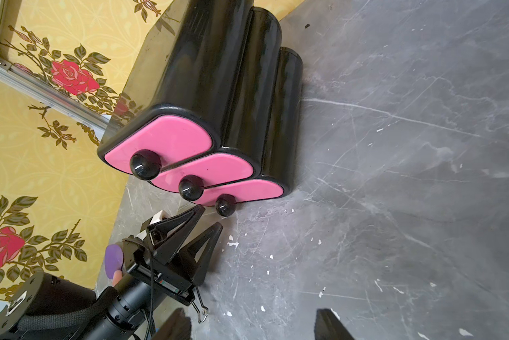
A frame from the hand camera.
- Identify whether the black knob @ [145, 160] is left or right of the gripper in the image.
= left
- Along the tool's pointing axis, how far past the tip is the black knob @ [145, 160], in mm?
= 157
- tell me up or down in the wrist image to point at the black knob @ [145, 160]
= up
